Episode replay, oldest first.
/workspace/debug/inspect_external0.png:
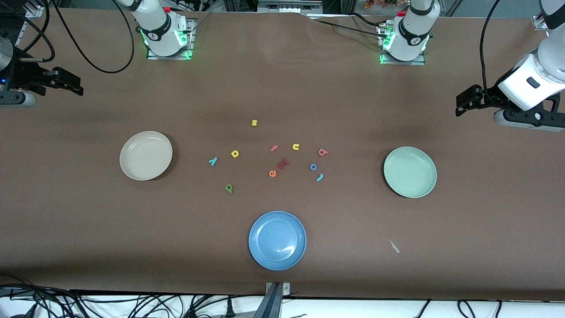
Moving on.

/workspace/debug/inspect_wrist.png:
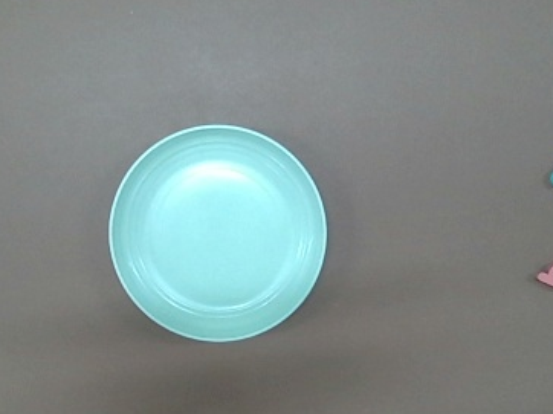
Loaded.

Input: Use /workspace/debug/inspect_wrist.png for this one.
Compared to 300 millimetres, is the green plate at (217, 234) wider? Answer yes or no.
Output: No.
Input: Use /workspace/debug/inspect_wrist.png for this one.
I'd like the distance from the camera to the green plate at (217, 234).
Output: About 560 millimetres.
